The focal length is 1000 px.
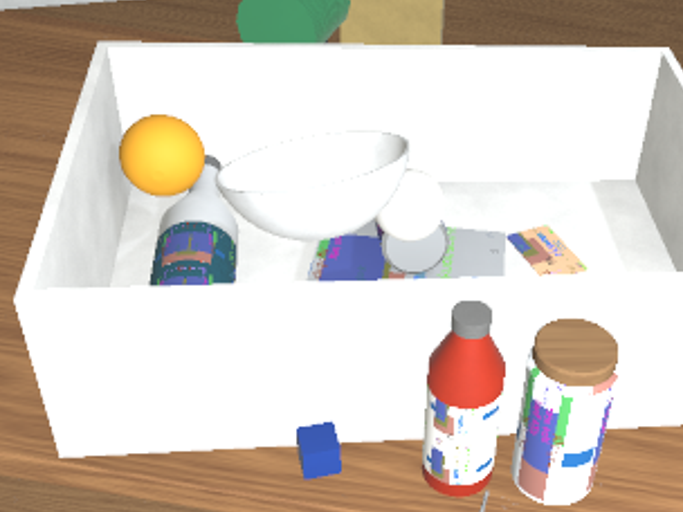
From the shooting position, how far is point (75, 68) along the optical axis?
1.377 m

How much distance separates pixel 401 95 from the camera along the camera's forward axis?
3.591 feet

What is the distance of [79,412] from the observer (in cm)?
82.2

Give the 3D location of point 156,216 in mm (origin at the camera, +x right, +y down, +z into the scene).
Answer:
(-195, -41, 1113)

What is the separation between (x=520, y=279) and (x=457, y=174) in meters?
0.413

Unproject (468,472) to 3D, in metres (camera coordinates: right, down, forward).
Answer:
(0.101, 0.173, 0.790)

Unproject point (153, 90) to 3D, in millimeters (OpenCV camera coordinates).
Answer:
(-191, -170, 1087)

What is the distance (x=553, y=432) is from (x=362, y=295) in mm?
178

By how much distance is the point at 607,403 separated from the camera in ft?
2.401

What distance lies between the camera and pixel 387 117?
111.1cm

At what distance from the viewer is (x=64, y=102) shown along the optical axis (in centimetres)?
130.8

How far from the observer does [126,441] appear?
0.845 m

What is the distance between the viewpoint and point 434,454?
790 millimetres

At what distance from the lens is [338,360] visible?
2.617 feet
